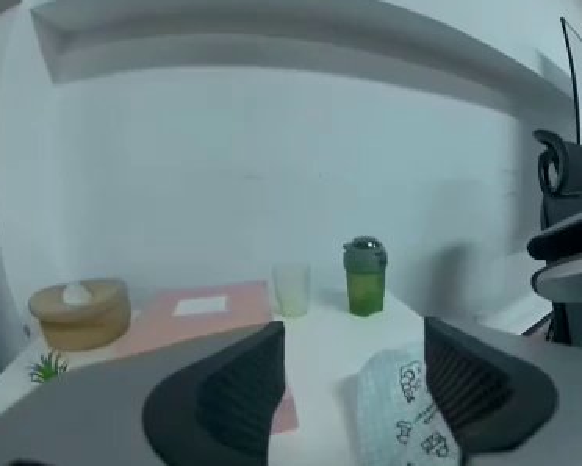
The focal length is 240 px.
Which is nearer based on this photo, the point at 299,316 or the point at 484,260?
the point at 299,316

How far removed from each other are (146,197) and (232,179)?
22.7 cm

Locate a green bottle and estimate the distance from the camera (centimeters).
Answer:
[365, 276], 42.5 centimeters

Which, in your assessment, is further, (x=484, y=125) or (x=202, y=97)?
(x=484, y=125)

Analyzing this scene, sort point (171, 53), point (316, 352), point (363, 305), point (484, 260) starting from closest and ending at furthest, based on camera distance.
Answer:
point (316, 352) < point (363, 305) < point (171, 53) < point (484, 260)

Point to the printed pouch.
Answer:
(401, 427)

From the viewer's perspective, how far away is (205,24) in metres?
0.494

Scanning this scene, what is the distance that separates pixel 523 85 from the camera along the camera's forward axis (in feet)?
1.954

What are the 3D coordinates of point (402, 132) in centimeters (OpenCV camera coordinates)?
(33.5, -31.4, 62.7)

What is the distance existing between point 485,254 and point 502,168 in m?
0.391

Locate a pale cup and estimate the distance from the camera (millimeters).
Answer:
(291, 288), 468 millimeters

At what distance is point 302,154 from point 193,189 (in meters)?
0.295

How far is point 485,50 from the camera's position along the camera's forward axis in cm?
46.3

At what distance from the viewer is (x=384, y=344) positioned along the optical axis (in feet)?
1.198

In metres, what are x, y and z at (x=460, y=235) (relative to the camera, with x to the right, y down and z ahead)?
(0.634, 0.022, 0.743)

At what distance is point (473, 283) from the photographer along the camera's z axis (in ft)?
2.645

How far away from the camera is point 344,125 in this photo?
604 millimetres

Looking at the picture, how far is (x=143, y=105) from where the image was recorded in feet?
1.743

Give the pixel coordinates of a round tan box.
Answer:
[82,311]

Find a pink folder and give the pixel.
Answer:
(193, 311)

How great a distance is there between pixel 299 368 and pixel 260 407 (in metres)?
0.308

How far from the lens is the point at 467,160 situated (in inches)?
26.68
